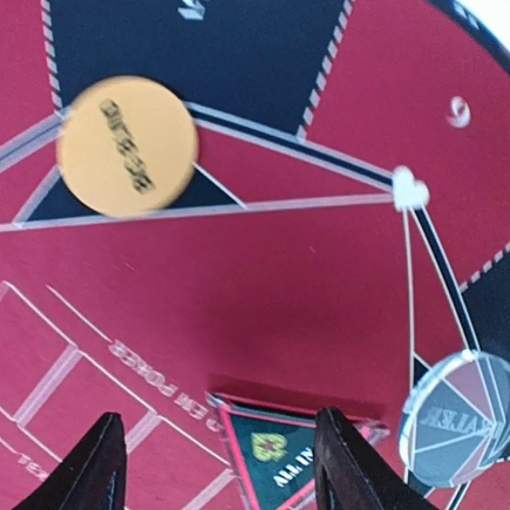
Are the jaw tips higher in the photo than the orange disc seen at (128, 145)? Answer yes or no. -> No.
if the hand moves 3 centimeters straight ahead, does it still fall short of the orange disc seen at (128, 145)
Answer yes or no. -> Yes.
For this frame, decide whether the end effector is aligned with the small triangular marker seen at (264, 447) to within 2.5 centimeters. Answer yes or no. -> No.
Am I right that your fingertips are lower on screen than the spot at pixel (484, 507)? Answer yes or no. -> No.
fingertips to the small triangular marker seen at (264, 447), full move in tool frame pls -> It's 1.6 centimeters right, 4.2 centimeters down and 2.2 centimeters forward.
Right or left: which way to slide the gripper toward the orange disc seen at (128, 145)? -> I'm going with left.
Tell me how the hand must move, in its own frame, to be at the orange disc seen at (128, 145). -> The fingertips will meet the orange disc seen at (128, 145) after a gripper-frame move of 3.1 centimeters left, 5.3 centimeters up and 7.2 centimeters forward.
